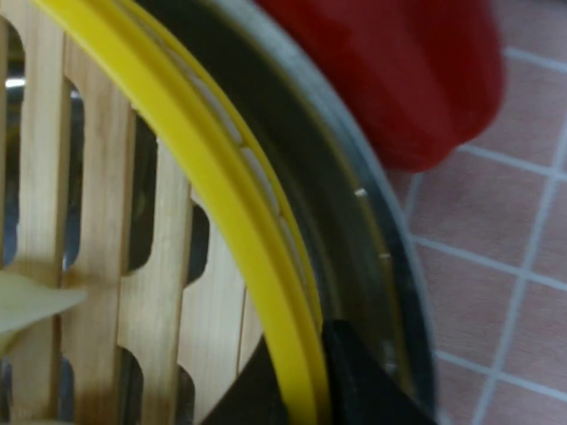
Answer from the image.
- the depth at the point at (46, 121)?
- 0.136 metres.
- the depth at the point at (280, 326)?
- 0.084 metres.
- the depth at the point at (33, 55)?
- 0.132 metres.
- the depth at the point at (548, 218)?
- 0.199 metres.
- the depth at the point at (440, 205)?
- 0.202 metres.
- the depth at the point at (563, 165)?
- 0.198 metres.
